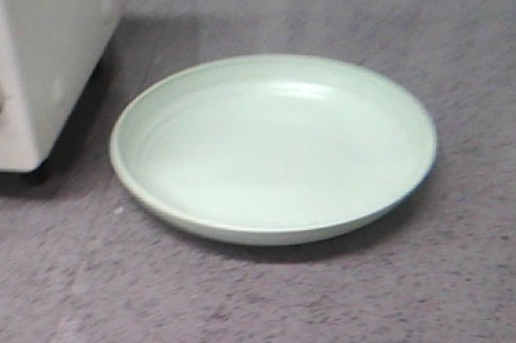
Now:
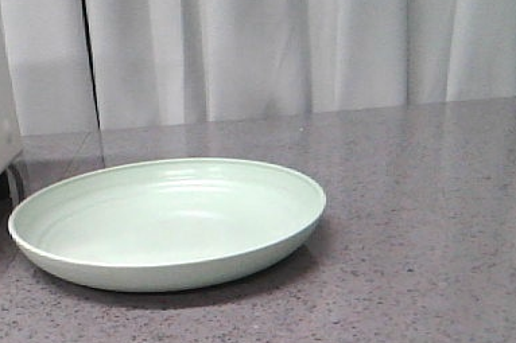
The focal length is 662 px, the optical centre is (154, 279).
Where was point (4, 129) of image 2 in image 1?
[104, 10]
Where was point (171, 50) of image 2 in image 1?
out of view
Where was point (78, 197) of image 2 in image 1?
[175, 100]
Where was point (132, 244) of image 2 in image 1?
[228, 169]
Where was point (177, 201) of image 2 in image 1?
[274, 109]
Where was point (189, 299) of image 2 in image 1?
[282, 251]
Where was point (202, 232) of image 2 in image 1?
[299, 159]
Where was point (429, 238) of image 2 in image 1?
out of view
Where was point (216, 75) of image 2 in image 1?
out of view
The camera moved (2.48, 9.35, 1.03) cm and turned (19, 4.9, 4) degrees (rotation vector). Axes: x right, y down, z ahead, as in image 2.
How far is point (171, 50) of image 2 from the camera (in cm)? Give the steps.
Match in image 1: out of view, so can't triangulate
Depth: about 70.5 cm
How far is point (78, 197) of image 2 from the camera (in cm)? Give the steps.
Match in image 1: (175, 100)
Lens distortion: small
With the camera's turn undone = (175, 100) rotated by (-19, -4.9, -4) degrees = (114, 325)
Parallax in y = 325 - 197 = 128 px
Pixels from centre = 325 - 279 = 46 px
Depth = (focal length * move down - pixels from centre * move ahead) / parallax = (662 * 9.35 - 46 * 1.03) / 128 = (6189.7 - 47.38) / 128 = 6142.32 / 128 = 48.0 cm
